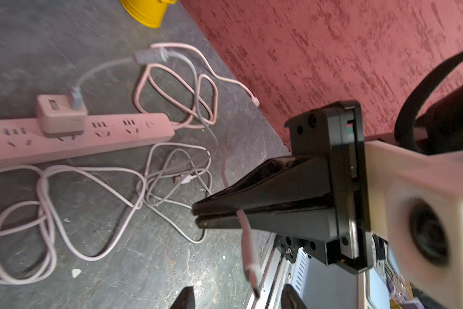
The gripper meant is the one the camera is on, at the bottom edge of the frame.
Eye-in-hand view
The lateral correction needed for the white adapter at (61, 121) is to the left.
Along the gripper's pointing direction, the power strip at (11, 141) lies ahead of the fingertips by 6.0 in.
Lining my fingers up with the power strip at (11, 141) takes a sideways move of 9.7 in to the left.
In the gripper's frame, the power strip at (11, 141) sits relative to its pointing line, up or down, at 0.9 in up.
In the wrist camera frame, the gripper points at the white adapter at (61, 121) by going up.
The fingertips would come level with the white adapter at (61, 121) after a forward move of 6.7 in.
